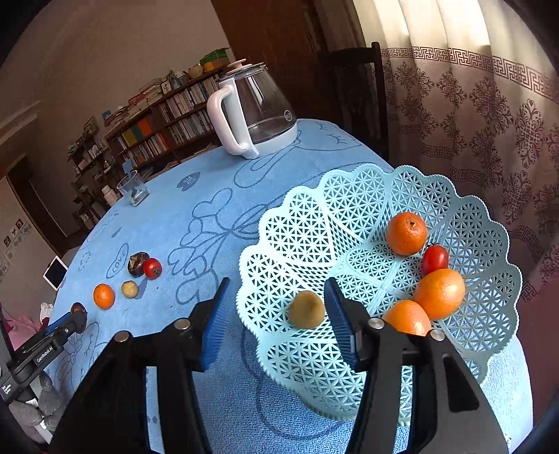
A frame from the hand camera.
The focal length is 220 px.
Between the point at x=153, y=87 and the light blue lattice basket at pixel x=297, y=230, which is further from where the shot was taken?
Answer:
The point at x=153, y=87
camera to the tomato at pixel x=435, y=258 distance pls
(Unit: inches)
Answer:
5.5 in
Give me the depth of the yellow-brown fruit at pixel x=306, y=309. (Unit: inches)
Answer:
5.4 in
Tell me the distance between the yellow-brown fruit at pixel x=306, y=309 and the tomato at pixel x=435, y=258. (Unit: inches)
Answer:
4.5 in
Quick one: depth of the point at x=179, y=100 in inches?
Answer:
62.1 in
Tell me which of the point at x=403, y=335 and the point at x=247, y=61 is more distant from the lens.
Answer:
The point at x=247, y=61
